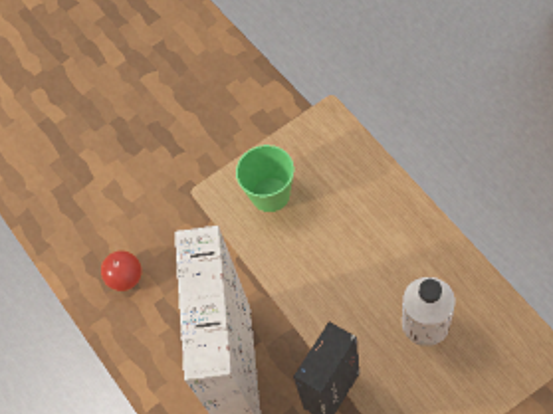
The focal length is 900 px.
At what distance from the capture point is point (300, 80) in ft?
8.537

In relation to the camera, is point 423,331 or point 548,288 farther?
point 548,288

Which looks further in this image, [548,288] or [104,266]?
[548,288]

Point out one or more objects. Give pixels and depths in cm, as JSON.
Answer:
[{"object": "box", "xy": [328, 371], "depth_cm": 112.4}, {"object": "bottle", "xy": [427, 311], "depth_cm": 121.0}]

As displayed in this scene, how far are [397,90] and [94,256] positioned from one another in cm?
134.9

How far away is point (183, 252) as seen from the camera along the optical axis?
1.087 m

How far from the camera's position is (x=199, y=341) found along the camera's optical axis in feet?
3.392

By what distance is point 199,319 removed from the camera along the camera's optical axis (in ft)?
3.431

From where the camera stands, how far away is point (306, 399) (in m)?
1.204

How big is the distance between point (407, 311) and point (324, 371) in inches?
6.68

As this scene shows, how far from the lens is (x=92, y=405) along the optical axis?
2236 millimetres

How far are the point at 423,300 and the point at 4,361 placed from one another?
1.467 meters

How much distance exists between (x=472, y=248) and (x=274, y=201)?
0.306 metres

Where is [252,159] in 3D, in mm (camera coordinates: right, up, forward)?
(-38, 74, 1403)

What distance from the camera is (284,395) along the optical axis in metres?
1.297

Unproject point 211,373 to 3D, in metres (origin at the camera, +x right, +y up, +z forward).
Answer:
(-0.075, -0.191, 1.015)

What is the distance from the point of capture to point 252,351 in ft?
4.279
